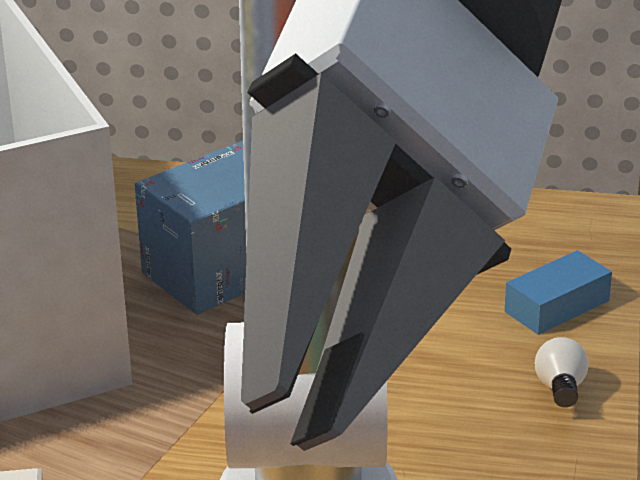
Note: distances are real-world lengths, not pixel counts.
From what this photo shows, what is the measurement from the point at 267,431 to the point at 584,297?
30.6 cm

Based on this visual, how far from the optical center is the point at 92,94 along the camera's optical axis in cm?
159.5

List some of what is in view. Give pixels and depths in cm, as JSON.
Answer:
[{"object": "block", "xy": [557, 292], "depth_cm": 102.3}]

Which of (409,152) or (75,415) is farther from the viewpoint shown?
(75,415)

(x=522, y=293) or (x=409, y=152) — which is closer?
(x=409, y=152)

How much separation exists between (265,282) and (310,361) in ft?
1.05

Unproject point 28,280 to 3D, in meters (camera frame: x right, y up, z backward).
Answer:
(-0.157, -0.022, -0.921)

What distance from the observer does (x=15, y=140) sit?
1098mm

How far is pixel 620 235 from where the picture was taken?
3.658 ft

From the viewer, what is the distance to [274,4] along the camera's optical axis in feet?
2.42

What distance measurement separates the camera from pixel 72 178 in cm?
90.1

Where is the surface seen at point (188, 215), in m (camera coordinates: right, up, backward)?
(-0.078, 0.015, -1.013)

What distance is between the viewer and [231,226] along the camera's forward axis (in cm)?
103.0

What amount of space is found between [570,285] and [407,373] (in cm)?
11.7

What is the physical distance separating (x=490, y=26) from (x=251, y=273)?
0.13 m

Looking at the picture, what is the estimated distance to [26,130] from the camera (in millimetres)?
1061

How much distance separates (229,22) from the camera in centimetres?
153.1
